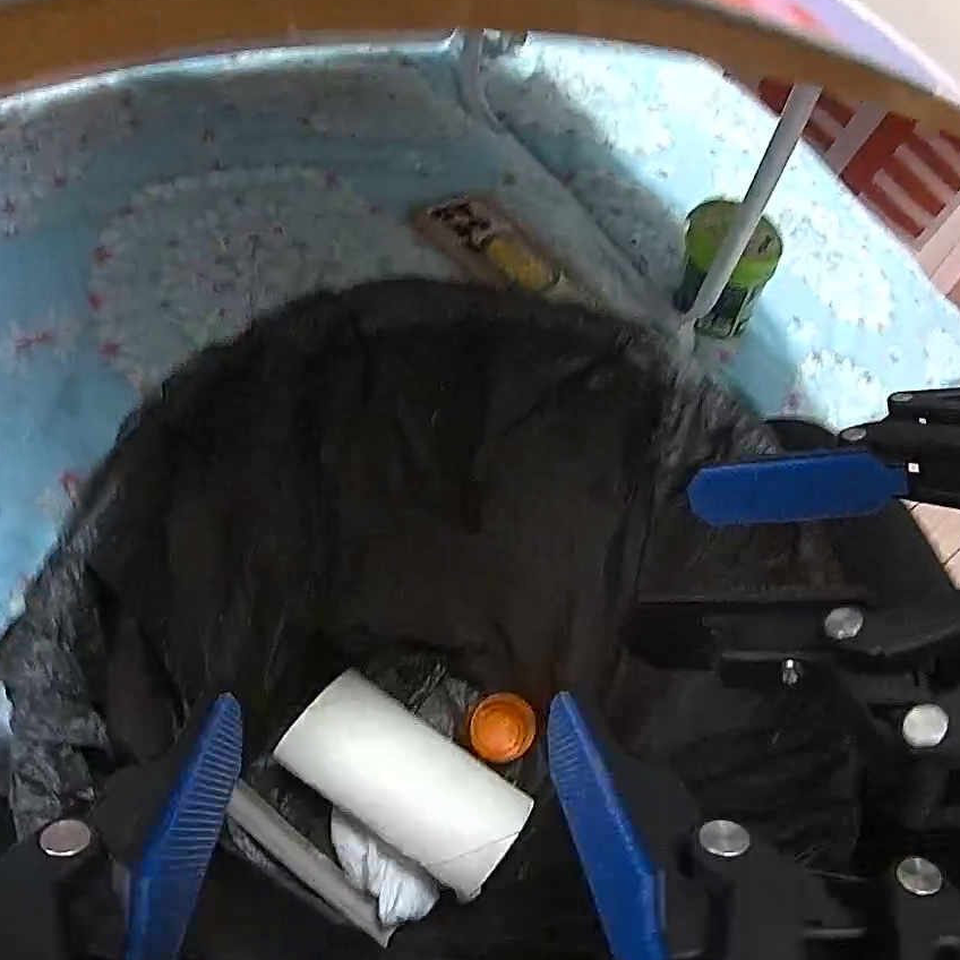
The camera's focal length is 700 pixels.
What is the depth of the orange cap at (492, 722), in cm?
32.6
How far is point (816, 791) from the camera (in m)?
0.179
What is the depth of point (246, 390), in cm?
18.0
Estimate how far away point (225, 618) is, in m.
0.217
